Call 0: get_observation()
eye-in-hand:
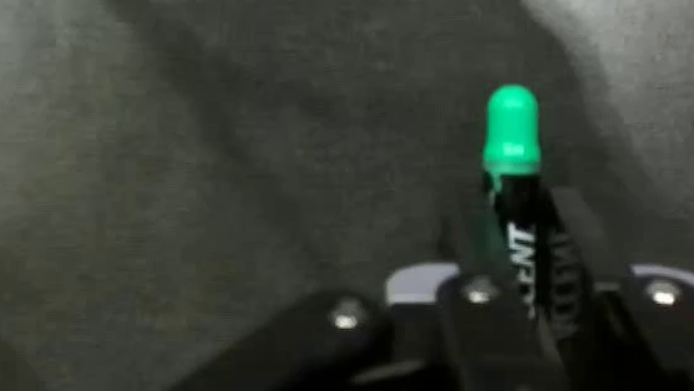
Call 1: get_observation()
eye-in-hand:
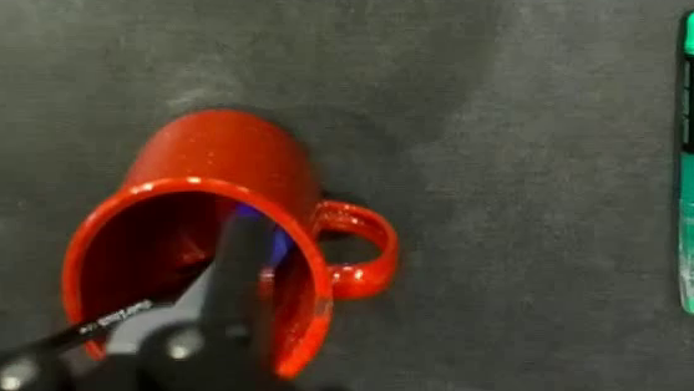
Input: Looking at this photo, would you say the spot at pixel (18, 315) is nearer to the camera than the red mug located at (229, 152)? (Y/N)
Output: N
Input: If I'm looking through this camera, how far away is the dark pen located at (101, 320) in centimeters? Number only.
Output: 32.2
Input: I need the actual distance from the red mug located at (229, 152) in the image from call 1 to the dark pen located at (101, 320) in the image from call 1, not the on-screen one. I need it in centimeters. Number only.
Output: 7.3
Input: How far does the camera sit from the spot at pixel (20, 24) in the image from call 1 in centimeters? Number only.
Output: 35.8
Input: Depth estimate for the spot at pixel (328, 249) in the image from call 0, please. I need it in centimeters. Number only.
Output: 18.2
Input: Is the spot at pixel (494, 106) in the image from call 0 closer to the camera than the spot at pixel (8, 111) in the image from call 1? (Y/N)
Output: Y
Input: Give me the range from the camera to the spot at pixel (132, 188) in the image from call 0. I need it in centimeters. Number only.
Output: 17.8
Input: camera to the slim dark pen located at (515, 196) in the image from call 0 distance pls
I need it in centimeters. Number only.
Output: 16.5
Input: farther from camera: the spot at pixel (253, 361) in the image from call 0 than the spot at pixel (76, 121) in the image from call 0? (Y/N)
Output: N
